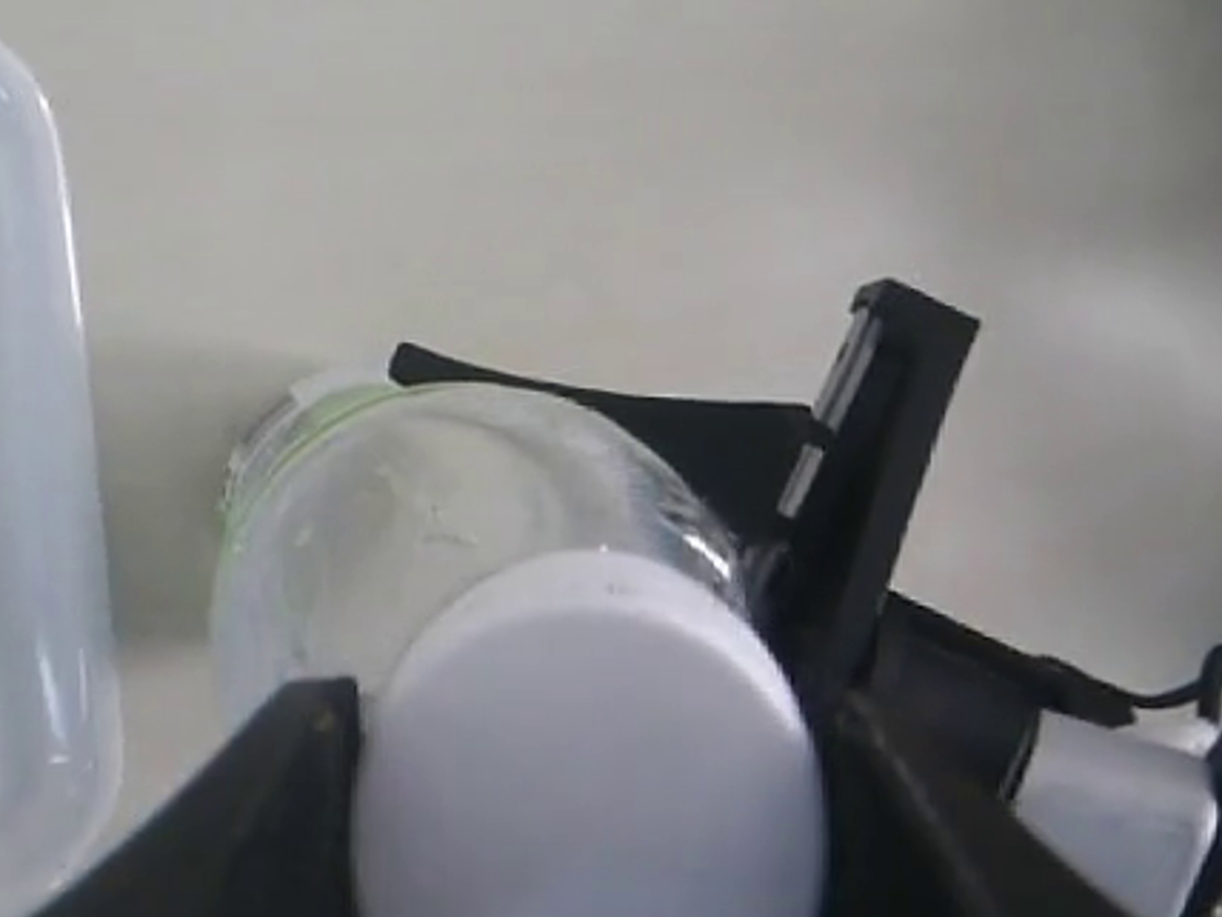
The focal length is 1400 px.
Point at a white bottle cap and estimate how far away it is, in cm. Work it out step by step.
Location: (595, 809)
Endpoints: (355, 821), (820, 821)
Apparent size = 820 - 355 = 465 px
True size ≈ 3.4 cm
Distance = focal length * true size / apparent size = 1400 * 3.4 / 465 = 10.2 cm
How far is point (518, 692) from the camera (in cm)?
10.0
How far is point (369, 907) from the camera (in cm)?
10.0
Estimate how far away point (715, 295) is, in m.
0.393
